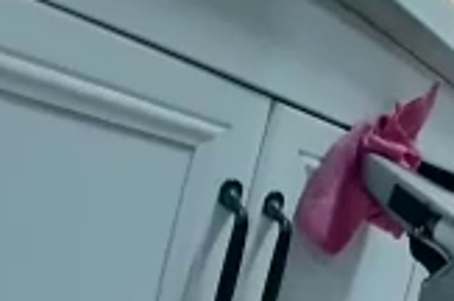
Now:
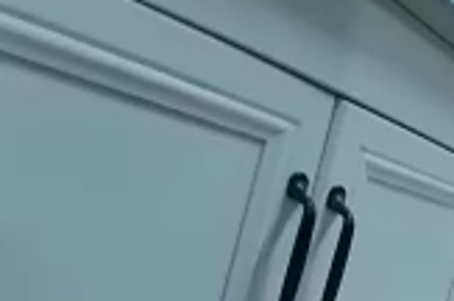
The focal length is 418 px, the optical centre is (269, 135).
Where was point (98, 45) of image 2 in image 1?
[12, 53]
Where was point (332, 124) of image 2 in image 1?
[268, 127]
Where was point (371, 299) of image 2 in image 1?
out of view
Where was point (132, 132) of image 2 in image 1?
[50, 141]
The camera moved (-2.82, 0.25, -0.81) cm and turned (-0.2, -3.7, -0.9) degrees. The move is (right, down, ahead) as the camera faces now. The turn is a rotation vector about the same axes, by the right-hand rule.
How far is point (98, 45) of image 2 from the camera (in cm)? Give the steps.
Match in image 1: (12, 53)
Lens distortion: too large to triangulate
Estimated depth: about 20.7 cm
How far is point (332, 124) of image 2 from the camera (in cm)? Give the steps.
Match in image 1: (268, 127)
Lens distortion: small
Corrected for the turn = (268, 127) rotated by (0.2, 3.7, 0.9) degrees = (295, 126)
Parallax in x = 295 - 332 = -37 px
Pixels from centre = 295 - 269 = 26 px
Depth = (focal length * move right - pixels from centre * move ahead) / parallax = (418 * (-2.82) - 26 * (-0.81)) / (-37) = (-1178.76 - (-21.06)) / (-37) = -1157.7 / (-37) = 31.3 cm
